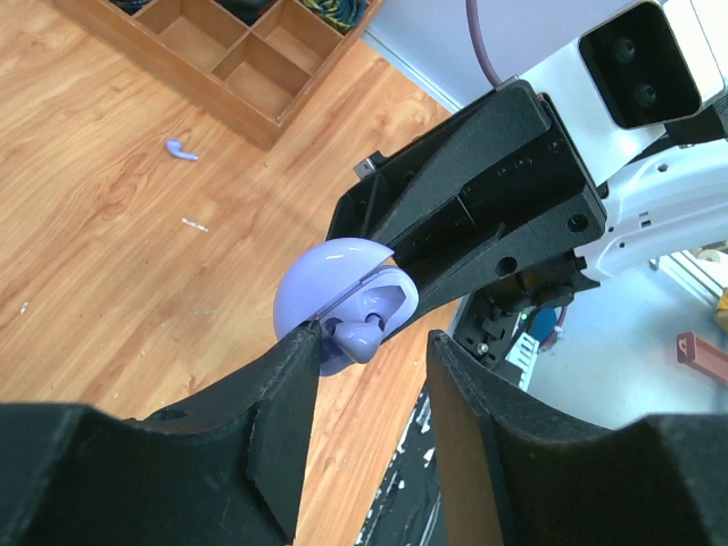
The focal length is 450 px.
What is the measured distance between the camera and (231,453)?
6.3 centimetres

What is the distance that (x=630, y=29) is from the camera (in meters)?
0.148

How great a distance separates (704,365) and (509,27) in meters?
0.600

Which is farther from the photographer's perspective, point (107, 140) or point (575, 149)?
point (107, 140)

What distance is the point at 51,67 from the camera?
1.418ft

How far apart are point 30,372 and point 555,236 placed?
0.395 m

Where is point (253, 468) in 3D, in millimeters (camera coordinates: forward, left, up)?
(74, 20, -32)

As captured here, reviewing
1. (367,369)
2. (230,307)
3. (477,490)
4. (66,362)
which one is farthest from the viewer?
(367,369)

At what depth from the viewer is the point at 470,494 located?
0.255 ft

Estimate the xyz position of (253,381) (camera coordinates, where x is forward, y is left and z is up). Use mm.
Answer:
(92, 24, -22)

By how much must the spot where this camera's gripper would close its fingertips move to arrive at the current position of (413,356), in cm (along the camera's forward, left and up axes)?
(35.0, -4.8, -7.1)

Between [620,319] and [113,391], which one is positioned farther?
[620,319]

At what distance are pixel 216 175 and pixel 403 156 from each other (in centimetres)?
32.6

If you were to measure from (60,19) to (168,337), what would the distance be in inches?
13.78

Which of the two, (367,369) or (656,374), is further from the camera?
(656,374)

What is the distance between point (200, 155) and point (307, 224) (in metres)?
0.134

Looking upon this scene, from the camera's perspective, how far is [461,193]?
20.3cm

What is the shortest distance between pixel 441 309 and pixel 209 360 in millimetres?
270

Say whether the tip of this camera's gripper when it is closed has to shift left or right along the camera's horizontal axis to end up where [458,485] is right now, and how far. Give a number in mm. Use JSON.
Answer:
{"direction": "right", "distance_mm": 18}

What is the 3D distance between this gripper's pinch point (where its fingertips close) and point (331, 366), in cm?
1.9

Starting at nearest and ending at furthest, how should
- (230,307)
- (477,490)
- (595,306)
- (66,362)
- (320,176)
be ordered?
(477,490) < (66,362) < (230,307) < (320,176) < (595,306)

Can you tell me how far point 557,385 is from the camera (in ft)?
1.886

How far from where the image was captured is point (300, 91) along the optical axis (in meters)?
0.491

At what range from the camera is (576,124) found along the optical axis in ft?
0.594

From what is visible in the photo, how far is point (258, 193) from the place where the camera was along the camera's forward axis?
0.484m

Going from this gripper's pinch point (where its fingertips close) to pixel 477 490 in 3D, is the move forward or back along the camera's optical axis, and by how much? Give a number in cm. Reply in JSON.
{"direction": "back", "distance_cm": 7.6}

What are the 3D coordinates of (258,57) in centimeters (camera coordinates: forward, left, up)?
(51.1, 13.0, 25.4)
